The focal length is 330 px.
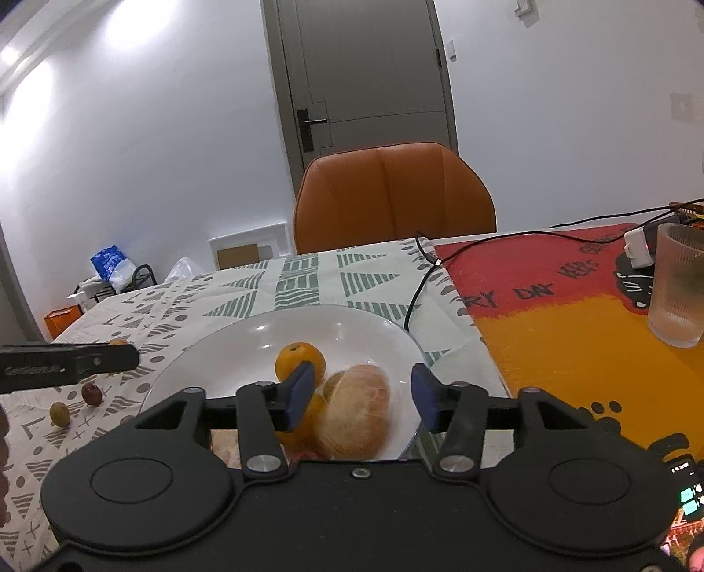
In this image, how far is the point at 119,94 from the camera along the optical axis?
1.244m

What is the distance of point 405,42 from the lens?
4.313ft

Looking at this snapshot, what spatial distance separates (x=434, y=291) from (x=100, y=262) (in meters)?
1.966

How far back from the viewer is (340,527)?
0.042 metres

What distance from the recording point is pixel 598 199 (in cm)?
65.4

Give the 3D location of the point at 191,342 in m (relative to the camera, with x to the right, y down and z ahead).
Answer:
(-0.190, 0.058, 0.329)

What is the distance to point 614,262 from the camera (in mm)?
361

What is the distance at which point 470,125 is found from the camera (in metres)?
1.336

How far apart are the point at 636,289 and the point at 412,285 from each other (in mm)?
286

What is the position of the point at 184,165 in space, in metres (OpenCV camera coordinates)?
(-0.959, -0.680, 1.499)

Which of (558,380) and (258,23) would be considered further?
(258,23)

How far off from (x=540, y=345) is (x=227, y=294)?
15.43 inches

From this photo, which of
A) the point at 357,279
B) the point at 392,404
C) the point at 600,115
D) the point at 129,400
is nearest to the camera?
the point at 392,404

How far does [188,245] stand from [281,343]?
1.711m

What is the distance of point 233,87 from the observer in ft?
4.445

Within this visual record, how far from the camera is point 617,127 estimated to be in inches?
19.63

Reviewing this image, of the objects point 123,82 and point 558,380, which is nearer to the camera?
point 558,380
